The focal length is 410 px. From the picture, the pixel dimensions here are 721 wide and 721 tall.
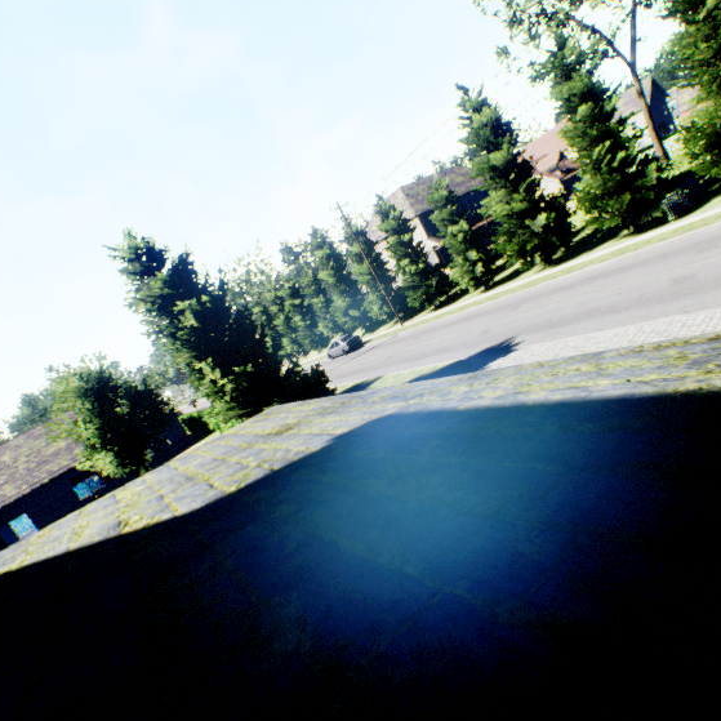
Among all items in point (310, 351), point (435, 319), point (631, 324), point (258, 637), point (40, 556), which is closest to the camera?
point (258, 637)

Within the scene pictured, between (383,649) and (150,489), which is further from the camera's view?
(150,489)

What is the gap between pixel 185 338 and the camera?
1493 centimetres

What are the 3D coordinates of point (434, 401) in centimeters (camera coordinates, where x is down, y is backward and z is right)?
(39, -389, 70)

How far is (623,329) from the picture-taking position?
11180 mm

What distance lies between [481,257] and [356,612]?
101 ft

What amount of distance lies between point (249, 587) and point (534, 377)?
270 centimetres

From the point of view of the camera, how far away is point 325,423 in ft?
16.0

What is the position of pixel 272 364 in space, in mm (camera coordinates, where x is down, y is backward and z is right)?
(133, -15371, -3222)

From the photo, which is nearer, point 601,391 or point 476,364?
point 601,391

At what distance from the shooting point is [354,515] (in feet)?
6.38

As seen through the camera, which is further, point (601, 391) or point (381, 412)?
point (381, 412)

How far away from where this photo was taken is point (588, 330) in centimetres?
1248

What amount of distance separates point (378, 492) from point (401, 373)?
17871 millimetres

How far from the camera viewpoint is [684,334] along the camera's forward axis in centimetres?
908

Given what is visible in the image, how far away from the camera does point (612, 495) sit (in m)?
1.33

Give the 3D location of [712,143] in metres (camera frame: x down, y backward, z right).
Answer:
(-9.54, -17.53, 15.50)

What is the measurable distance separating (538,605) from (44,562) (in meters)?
3.62

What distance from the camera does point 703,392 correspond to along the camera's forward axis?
73.6 inches

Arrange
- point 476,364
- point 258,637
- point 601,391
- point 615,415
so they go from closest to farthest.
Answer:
point 258,637 → point 615,415 → point 601,391 → point 476,364

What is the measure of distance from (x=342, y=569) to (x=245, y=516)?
1.20 metres

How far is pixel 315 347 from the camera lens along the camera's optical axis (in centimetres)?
5355

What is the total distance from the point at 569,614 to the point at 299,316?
52916 mm
